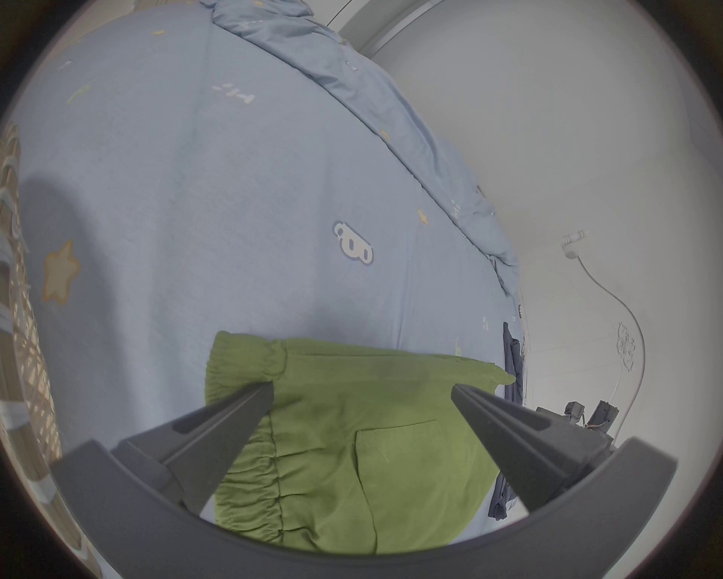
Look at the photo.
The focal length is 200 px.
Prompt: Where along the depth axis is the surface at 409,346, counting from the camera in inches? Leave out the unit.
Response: 8.1

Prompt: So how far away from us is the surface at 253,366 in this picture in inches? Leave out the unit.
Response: 3.5

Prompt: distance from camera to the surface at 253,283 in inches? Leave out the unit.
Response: 4.6

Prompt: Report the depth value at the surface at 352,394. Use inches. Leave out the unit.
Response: 5.0

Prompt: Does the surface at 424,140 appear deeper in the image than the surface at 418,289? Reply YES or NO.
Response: YES.

